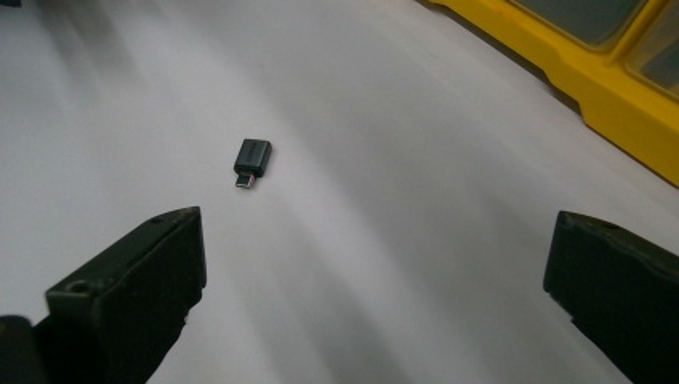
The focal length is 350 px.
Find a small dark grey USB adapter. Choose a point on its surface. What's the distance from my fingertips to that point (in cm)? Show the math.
Where the fingertips would meet: pixel (366, 212), depth ≈ 11.2 cm
Small dark grey USB adapter: pixel (255, 149), depth ≈ 17.7 cm
Forward = object depth − fingertip depth = 17.7 − 11.2 = 6.5 cm
Right of the fingertips ≈ -5.1 cm
Down from the fingertips ≈ -2.8 cm
Straight-line distance = √(forward² + right² + down²) = √(6.5² + (-5.1)² + (-2.8)²) = 8.7 cm
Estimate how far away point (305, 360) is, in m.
0.133
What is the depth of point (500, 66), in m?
0.203
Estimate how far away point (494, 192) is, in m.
0.163
